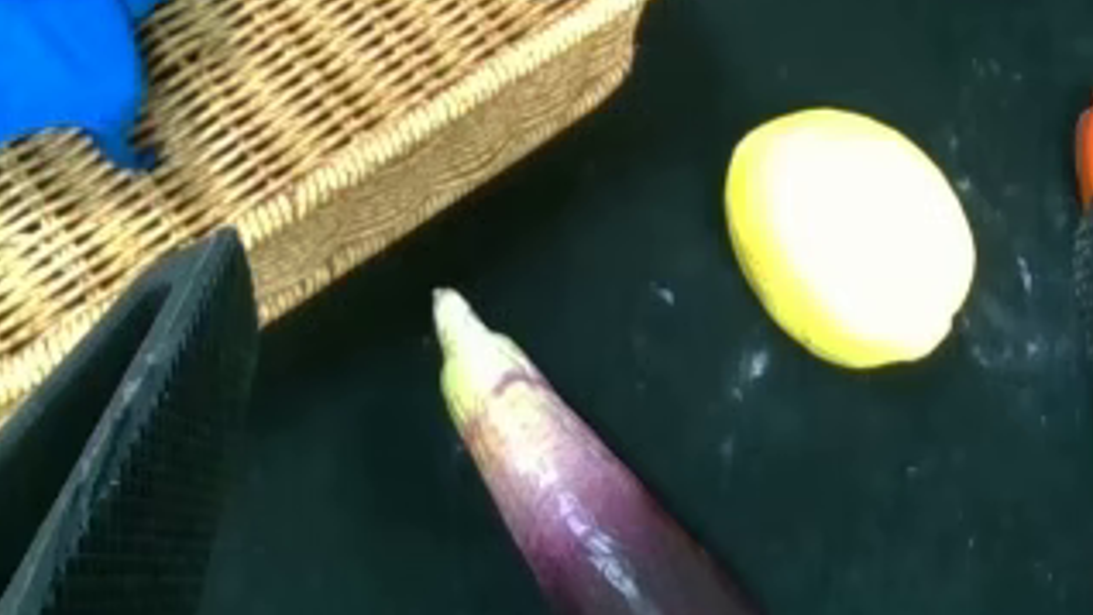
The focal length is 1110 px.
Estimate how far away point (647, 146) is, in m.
0.37
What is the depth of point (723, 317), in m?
0.35
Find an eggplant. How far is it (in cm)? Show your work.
Location: (637, 585)
Edges: (560, 609), (672, 523)
Size in pixels = √((672 - 560)² + (609 - 523)²) = 141 px
Physical size ≈ 3.7 cm
Depth = focal length × physical size / size in pixels = 1110 × 3.7 / 141 = 29.1 cm
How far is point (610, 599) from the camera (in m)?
0.29
